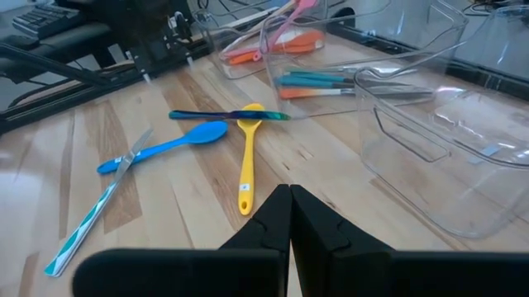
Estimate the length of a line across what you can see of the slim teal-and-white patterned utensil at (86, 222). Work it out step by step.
Actual span ≈ 23.7 cm
Edges: (49, 276), (152, 129)
Apparent span = √((152 − 49)² + (276 − 129)²) = 179 px
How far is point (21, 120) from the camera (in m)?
0.56
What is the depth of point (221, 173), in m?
0.35
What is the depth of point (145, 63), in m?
0.61
